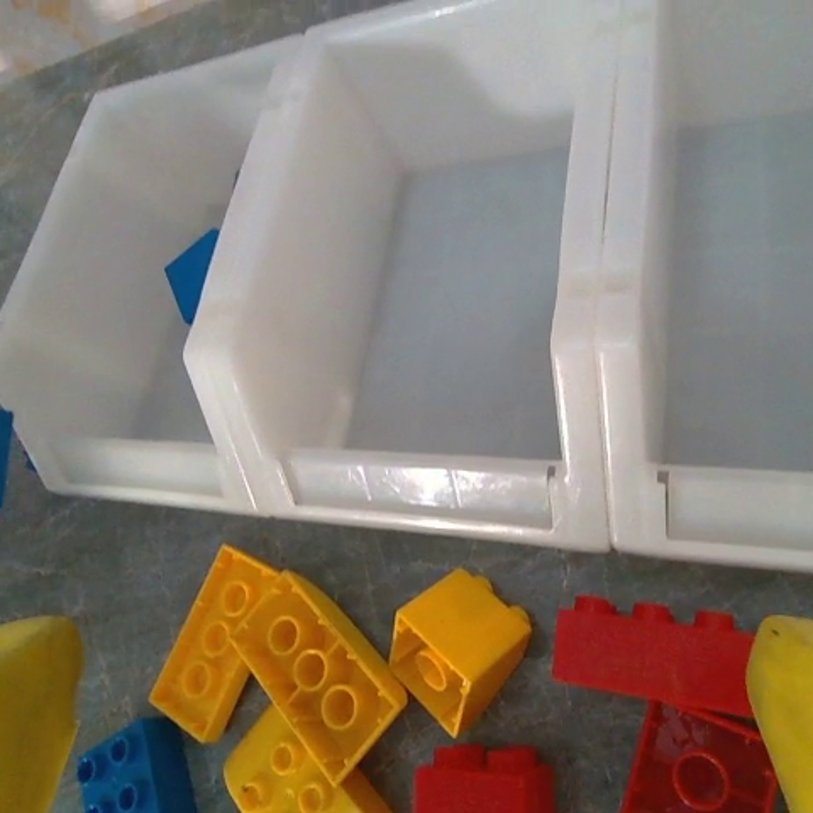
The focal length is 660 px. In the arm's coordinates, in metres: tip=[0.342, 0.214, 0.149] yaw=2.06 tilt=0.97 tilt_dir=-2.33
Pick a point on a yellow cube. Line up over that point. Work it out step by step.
Yellow cube: at (456, 644)
Going straight down, the gripper lands at: (578, 680)
Gap right in the picture ≈ -0.036 m
Gap up in the picture ≈ 0.010 m
Picture right, in the arm's axes = (cos(yaw), sin(yaw)) = (cos(2.06), sin(2.06)) = (-0.470, 0.883)
Picture up, in the arm's axes = (-sin(yaw), cos(yaw)) = (-0.883, -0.470)
Move = gap right * picture right + gap up * picture up = -0.036 * (-0.470, 0.883) + 0.010 * (-0.883, -0.470) = (0.008, -0.036) m
Goal = tip + move = (0.342, 0.214) + (0.008, -0.036) = (0.350, 0.178) m
Length of the move = sqrt(0.008^2 + (-0.036)^2) = 0.037 m
Lined up to begin with (within 0.02 m)? 0.037 >= 0.02, so no
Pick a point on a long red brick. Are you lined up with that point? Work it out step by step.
Long red brick: at (656, 651)
Going straight down, the gripper lands at: (578, 680)
Gap right in the picture ≈ 0.020 m
Gap up in the picture ≈ 0.006 m
Picture right, in the arm's axes = (cos(yaw), sin(yaw)) = (cos(2.06), sin(2.06)) = (-0.470, 0.883)
Picture up, in the arm's axes = (-sin(yaw), cos(yaw)) = (-0.883, -0.470)
Move = gap right * picture right + gap up * picture up = 0.020 * (-0.470, 0.883) + 0.006 * (-0.883, -0.470) = (-0.015, 0.015) m
Goal = tip + move = (0.342, 0.214) + (-0.015, 0.015) = (0.327, 0.229) m
Length of the move = sqrt((-0.015)^2 + 0.015^2) = 0.021 m
Lined up (within 0.02 m)? 0.021 >= 0.02, so no
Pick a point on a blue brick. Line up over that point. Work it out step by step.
Blue brick: at (136, 769)
Going straight down, the gripper lands at: (578, 680)
Gap right in the picture ≈ -0.161 m
Gap up in the picture ≈ -0.026 m
Picture right, in the arm's axes = (cos(yaw), sin(yaw)) = (cos(2.06), sin(2.06)) = (-0.470, 0.883)
Picture up, in the arm's axes = (-sin(yaw), cos(yaw)) = (-0.883, -0.470)
Move = gap right * picture right + gap up * picture up = -0.161 * (-0.470, 0.883) + (-0.026) * (-0.883, -0.470) = (0.099, -0.130) m
Goal = tip + move = (0.342, 0.214) + (0.099, -0.130) = (0.441, 0.084) m
Length of the move = sqrt(0.099^2 + (-0.130)^2) = 0.163 m
Lined up to begin with (within 0.02 m)? 0.163 >= 0.02, so no
